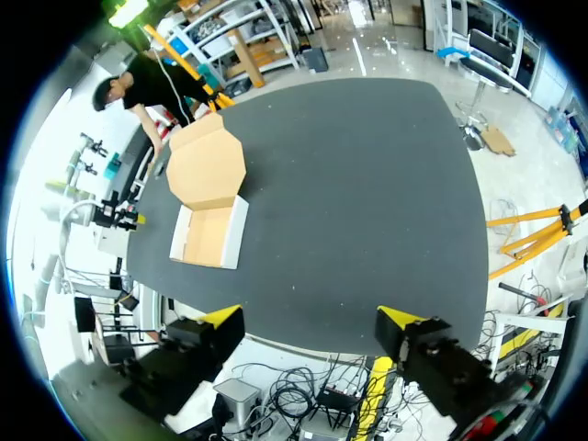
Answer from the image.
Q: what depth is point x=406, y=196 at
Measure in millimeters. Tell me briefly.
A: Point x=406, y=196 sits 302mm from the camera.
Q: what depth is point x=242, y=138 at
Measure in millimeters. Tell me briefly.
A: Point x=242, y=138 sits 479mm from the camera.
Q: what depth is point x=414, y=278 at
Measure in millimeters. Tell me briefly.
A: Point x=414, y=278 sits 264mm from the camera.
